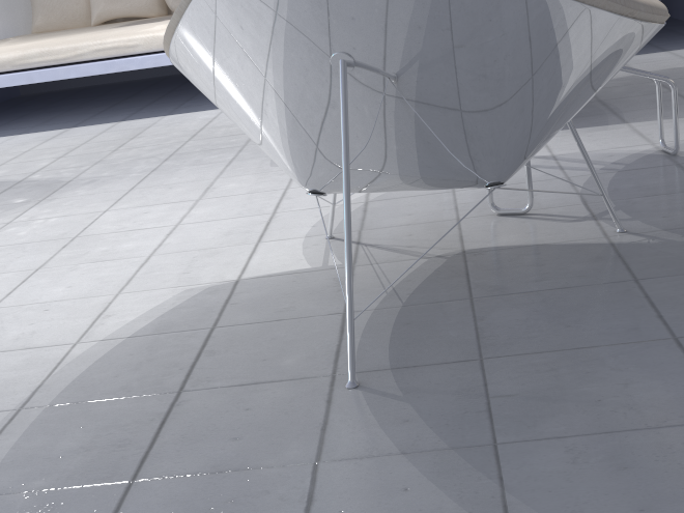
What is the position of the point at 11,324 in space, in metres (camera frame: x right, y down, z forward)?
(-0.66, 0.14, 1.88)

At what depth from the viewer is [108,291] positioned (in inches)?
78.4

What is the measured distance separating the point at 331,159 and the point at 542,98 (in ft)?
1.23

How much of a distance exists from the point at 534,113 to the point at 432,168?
0.63ft

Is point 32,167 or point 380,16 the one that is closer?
point 380,16

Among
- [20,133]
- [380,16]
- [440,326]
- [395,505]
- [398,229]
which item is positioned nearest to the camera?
[395,505]

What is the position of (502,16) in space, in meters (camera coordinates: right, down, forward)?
(0.23, -0.34, 1.29)

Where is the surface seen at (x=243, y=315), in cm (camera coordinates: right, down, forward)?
(-18, 11, 174)

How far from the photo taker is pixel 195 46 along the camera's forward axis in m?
1.50

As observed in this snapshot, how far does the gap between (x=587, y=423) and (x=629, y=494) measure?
164mm

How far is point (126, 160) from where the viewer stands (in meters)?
3.44

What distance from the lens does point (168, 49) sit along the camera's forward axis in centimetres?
159

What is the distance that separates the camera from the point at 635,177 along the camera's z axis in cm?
222

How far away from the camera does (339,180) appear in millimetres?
1608

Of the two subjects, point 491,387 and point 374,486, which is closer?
point 374,486

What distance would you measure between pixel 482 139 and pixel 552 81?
146mm

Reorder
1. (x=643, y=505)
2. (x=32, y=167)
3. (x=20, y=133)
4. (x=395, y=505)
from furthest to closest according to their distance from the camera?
1. (x=20, y=133)
2. (x=32, y=167)
3. (x=395, y=505)
4. (x=643, y=505)

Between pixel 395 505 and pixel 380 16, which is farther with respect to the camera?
pixel 380 16

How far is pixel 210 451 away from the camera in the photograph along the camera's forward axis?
50.0 inches

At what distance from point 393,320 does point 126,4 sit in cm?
491

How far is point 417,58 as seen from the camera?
1347mm

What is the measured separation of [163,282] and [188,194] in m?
0.80

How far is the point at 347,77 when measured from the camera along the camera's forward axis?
140 cm
